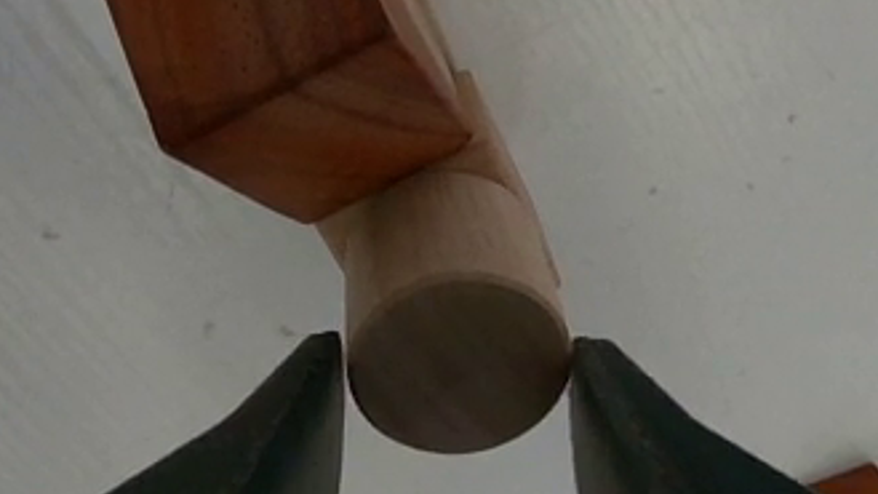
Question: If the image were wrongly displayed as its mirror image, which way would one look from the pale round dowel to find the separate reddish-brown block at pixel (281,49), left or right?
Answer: right

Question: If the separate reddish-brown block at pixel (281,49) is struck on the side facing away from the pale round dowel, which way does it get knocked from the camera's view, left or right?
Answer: right

